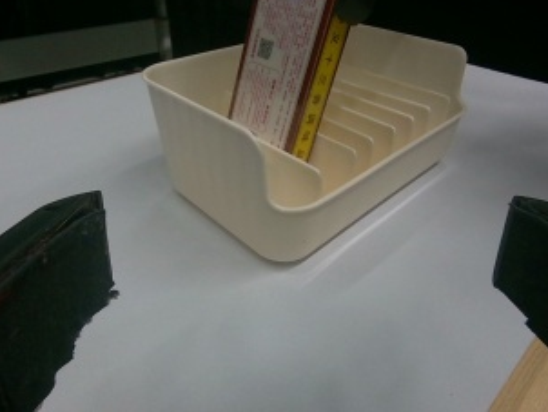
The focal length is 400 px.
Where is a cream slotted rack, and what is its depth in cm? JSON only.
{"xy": [352, 169], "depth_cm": 25.0}
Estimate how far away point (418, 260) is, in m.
0.254
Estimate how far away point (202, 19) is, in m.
1.936
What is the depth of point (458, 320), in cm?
21.7
